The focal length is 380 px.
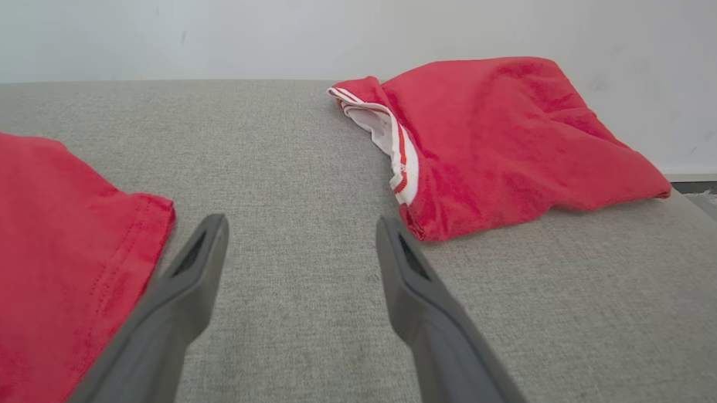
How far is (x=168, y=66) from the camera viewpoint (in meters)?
0.56

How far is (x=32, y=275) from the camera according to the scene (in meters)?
0.14

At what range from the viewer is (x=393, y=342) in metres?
0.17

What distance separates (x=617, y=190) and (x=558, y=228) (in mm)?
54

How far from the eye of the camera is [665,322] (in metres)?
0.20

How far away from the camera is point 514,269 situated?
0.21 metres

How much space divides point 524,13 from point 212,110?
1.777ft

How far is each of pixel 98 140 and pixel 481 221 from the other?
0.856 feet

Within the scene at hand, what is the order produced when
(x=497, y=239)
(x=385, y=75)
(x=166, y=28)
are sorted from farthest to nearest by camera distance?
(x=385, y=75)
(x=166, y=28)
(x=497, y=239)

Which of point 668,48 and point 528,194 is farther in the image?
point 668,48

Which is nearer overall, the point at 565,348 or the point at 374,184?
the point at 565,348

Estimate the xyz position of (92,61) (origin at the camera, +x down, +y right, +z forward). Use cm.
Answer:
(-22.1, -41.5, 53.6)

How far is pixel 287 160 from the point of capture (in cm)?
25.5

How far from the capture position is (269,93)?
351mm

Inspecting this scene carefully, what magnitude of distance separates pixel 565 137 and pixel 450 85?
0.09 meters

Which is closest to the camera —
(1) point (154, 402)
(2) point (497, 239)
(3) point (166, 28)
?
(1) point (154, 402)

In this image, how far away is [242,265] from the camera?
0.18 m

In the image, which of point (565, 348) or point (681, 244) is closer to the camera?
point (565, 348)

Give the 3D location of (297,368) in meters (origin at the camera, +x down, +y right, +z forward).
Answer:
(0.068, -0.025, 0.150)

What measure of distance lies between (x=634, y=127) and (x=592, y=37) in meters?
0.23

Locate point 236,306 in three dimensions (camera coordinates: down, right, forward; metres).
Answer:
(0.048, -0.056, 0.165)

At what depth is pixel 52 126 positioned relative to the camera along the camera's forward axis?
25.7 cm

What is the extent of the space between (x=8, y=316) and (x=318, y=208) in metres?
0.15
